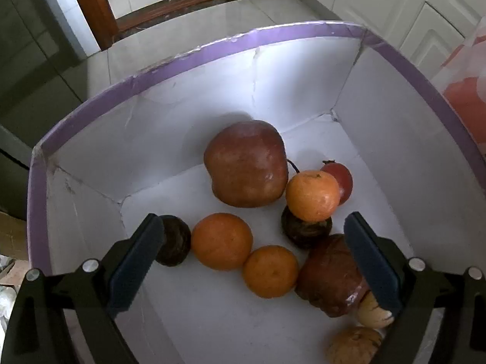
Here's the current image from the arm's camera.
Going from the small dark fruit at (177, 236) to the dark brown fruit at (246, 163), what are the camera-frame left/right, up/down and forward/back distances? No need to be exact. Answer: Right: 5 centimeters, up: 6 centimeters and back: 1 centimeter
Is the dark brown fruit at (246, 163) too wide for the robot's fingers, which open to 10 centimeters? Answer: Nope
